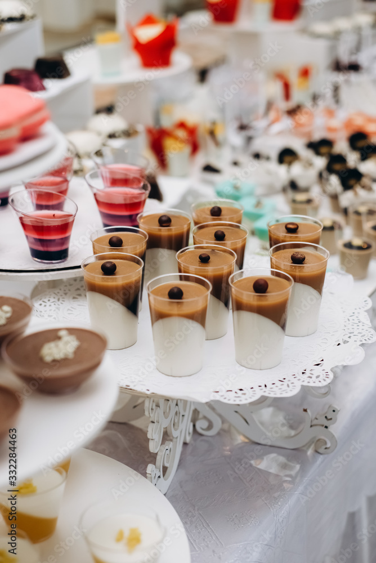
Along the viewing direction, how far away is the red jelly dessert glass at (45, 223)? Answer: Roughly 74 cm.
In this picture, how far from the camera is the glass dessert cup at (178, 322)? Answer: Roughly 68 cm.
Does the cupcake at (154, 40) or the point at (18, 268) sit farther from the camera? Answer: The cupcake at (154, 40).
